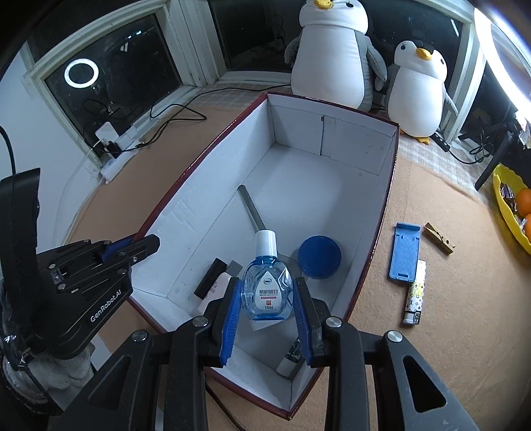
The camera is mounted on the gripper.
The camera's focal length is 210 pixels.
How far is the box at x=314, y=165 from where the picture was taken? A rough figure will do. Roughly 12 inches
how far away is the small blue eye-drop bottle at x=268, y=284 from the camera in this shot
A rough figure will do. Roughly 4 inches
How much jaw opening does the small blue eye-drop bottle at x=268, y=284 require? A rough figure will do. Roughly 1 inch
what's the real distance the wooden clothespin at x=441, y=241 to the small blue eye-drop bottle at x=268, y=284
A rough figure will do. Roughly 10 inches
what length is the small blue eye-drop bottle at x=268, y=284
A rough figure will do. Roughly 2 inches
